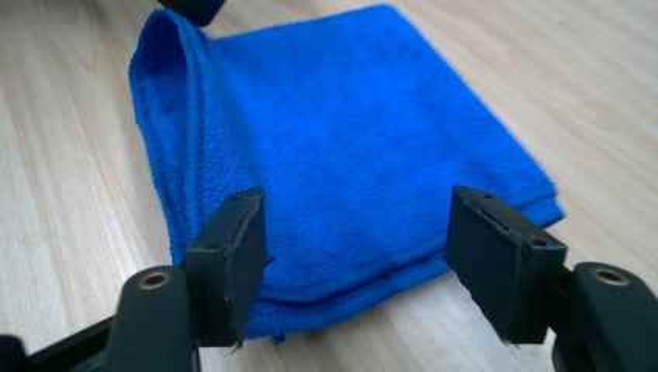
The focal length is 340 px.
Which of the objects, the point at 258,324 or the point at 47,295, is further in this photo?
the point at 47,295

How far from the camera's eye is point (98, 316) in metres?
0.125

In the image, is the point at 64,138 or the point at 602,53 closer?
the point at 64,138

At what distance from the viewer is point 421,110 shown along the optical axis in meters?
0.173

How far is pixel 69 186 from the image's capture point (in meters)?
0.152

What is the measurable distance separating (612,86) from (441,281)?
7.10 inches

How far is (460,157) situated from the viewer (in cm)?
15.8

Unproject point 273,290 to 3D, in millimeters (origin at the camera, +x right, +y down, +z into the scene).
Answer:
(-17, 34, 108)

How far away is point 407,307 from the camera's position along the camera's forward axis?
133 mm

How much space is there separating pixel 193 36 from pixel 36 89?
11.0 cm

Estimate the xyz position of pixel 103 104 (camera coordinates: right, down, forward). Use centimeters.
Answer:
(-12.0, -4.3, 17.8)

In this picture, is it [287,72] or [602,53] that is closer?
[287,72]

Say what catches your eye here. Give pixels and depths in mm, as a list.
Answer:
- cloth (342, 148): 161 mm

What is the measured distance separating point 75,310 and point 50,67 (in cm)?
14.6

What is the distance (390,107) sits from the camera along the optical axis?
0.572 feet

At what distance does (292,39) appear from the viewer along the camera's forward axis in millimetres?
189

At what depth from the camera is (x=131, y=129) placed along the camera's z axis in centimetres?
17.1

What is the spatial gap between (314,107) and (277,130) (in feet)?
0.078
